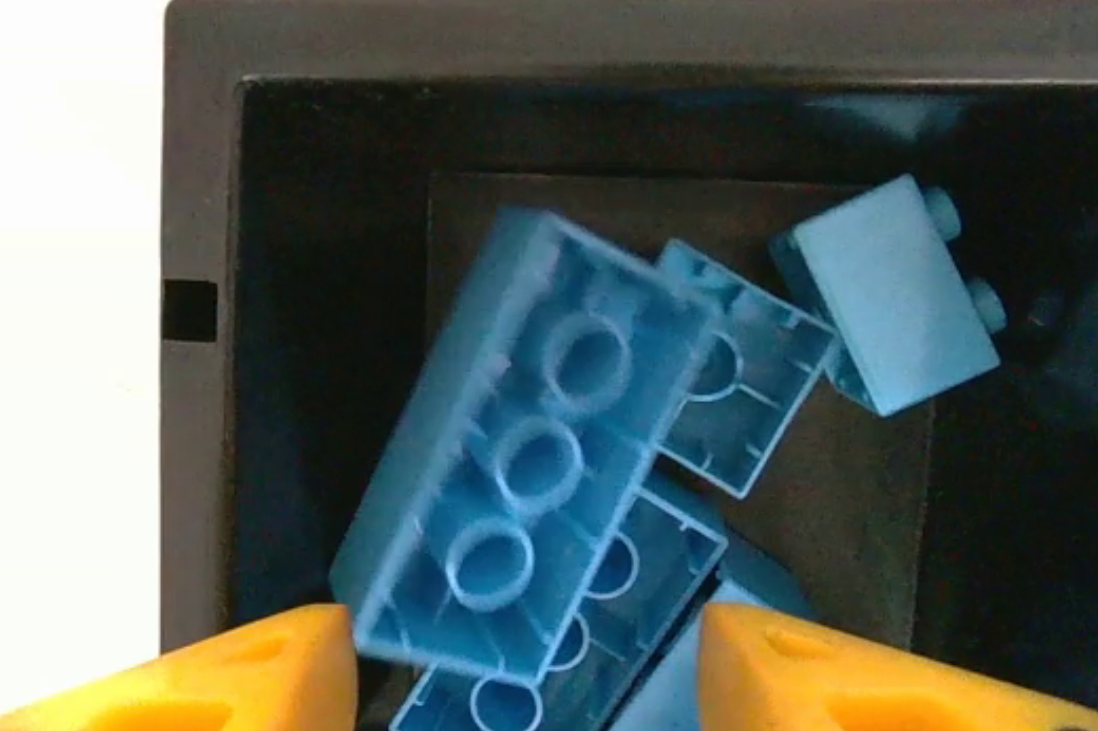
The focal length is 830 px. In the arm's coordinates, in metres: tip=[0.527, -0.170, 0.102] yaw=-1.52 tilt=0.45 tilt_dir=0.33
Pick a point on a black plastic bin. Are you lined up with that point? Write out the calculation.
Black plastic bin: at (699, 34)
Spot straight below the gripper: (551, 563)
Error right in the picture ≈ 0.019 m
Error up in the picture ≈ 0.064 m
Picture right, in the arm's axes = (cos(yaw), sin(yaw)) = (cos(-1.52), sin(-1.52)) = (0.051, -0.999)
Picture up, in the arm's axes = (-sin(yaw), cos(yaw)) = (0.999, 0.051)
Move = error right · picture right + error up · picture up = 0.019 · (0.051, -0.999) + 0.064 · (0.999, 0.051) = (0.065, -0.016) m
Goal = tip + move = (0.527, -0.170) + (0.065, -0.016) = (0.592, -0.186) m
Distance to move = √(0.065² + (-0.016)²) = 0.067 m
Lined up (within 0.02 m)? 0.067 ≥ 0.02, so no
